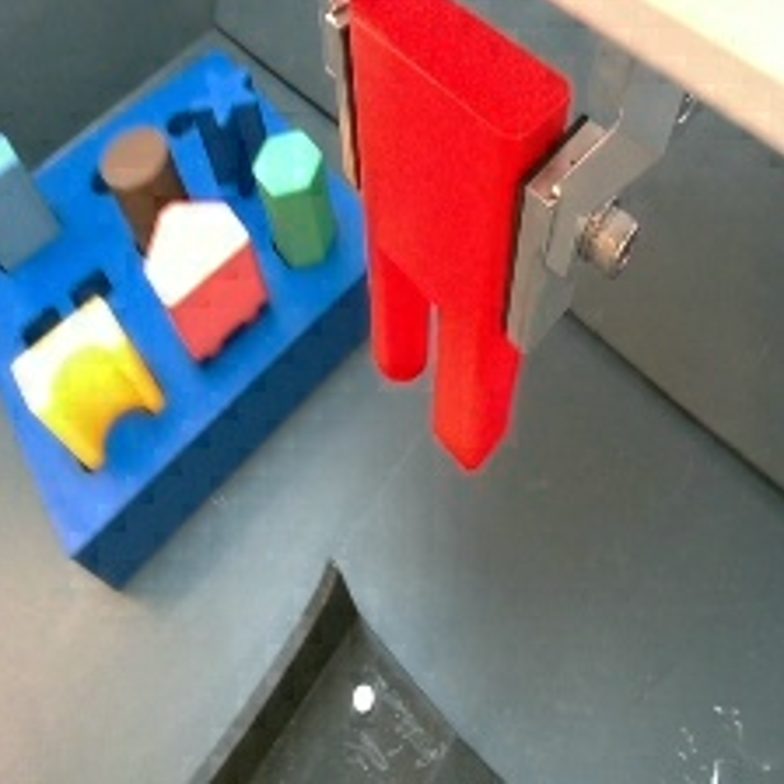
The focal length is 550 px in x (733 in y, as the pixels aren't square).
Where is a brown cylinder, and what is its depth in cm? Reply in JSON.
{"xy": [141, 173], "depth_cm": 32.5}
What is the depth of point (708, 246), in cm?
33.4
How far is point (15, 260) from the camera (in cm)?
36.3
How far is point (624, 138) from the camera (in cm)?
9.8
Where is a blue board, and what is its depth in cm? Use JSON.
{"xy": [159, 467], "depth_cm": 30.0}
